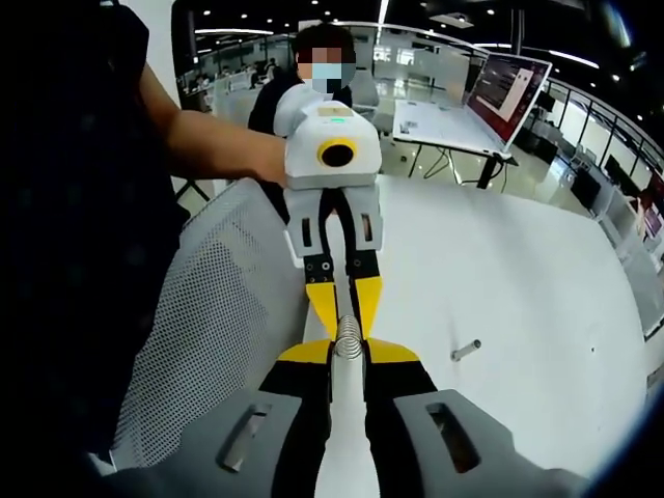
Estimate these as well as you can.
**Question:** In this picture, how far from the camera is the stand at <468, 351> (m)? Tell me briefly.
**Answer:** The depth of the stand at <468, 351> is 0.201 metres.

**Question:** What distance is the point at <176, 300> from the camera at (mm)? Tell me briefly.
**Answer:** Along the camera's viewing axis, the point at <176, 300> is 149 millimetres out.

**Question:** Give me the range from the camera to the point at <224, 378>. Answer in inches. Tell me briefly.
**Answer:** From where the picture was taken, the point at <224, 378> is about 6.8 inches away.

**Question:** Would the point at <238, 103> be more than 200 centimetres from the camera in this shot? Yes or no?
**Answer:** no

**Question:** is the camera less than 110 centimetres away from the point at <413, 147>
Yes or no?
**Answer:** no

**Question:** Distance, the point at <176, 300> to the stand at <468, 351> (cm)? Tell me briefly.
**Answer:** Taking depth into account, the point at <176, 300> and the stand at <468, 351> are 30.4 centimetres apart.

